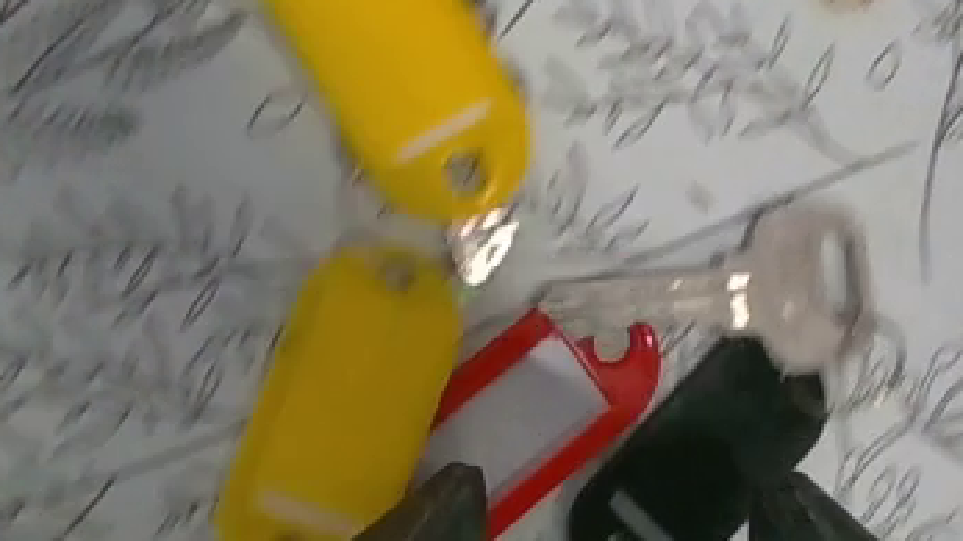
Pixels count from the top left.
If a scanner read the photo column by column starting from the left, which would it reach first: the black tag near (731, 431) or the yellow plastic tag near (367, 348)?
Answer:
The yellow plastic tag
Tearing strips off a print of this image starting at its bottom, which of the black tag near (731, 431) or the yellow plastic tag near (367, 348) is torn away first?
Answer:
The black tag
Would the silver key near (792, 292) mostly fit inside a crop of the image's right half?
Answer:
Yes
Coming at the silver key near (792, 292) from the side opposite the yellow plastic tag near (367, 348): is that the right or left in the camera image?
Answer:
Right
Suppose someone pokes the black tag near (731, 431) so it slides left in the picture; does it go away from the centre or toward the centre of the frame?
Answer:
Toward the centre
